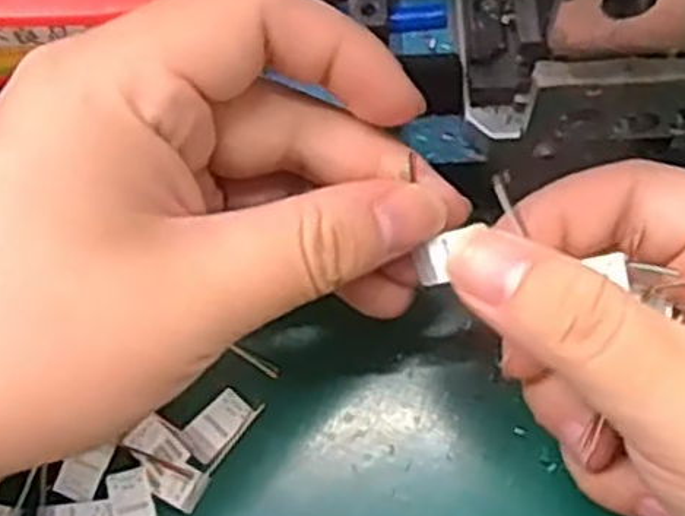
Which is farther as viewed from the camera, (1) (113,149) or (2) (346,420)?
(2) (346,420)

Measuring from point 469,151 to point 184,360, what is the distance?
11.1 centimetres

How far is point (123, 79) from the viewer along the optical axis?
18.6cm

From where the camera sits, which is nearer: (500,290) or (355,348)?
(500,290)

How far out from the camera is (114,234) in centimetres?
18.6

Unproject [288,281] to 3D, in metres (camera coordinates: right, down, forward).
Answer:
(-0.012, 0.005, 0.204)

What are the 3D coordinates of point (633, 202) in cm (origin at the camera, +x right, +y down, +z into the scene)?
(7.0, -1.3, 22.3)

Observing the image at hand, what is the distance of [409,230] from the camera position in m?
0.218

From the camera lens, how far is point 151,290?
0.189 meters

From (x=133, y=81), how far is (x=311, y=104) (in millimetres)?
46

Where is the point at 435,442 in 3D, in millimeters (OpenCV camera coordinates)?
(27, 53, 275)

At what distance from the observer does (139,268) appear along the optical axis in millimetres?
188

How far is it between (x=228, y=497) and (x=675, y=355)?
5.52 inches

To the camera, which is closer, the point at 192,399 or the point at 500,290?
the point at 500,290

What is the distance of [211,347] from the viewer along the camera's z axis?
0.200 metres

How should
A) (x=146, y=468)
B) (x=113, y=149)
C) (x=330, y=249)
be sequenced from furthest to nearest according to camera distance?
(x=146, y=468) > (x=330, y=249) > (x=113, y=149)

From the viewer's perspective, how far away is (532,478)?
0.271 meters

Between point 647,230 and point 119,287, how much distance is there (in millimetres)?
121

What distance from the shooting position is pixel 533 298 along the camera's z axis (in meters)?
0.195

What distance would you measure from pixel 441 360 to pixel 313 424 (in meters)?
0.042

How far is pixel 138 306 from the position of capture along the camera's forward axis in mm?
188

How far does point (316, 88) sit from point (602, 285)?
7.7 centimetres

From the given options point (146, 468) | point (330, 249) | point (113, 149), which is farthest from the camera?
point (146, 468)
